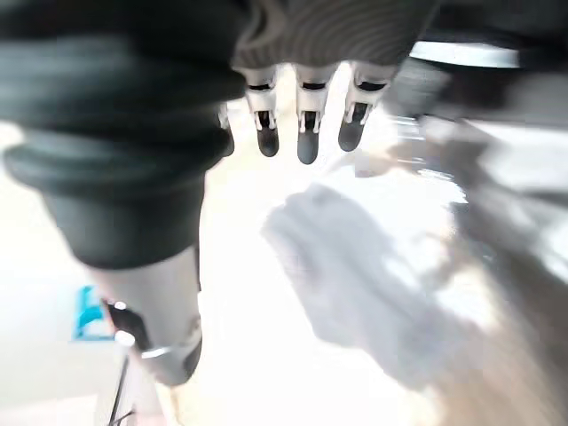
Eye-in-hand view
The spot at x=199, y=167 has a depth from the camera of 63 millimetres.
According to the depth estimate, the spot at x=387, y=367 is 185 millimetres from the camera.
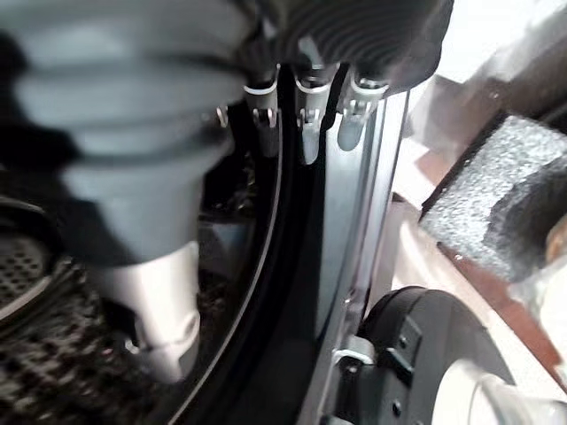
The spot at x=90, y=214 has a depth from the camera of 58 millimetres.
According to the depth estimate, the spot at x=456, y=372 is 222 millimetres from the camera.
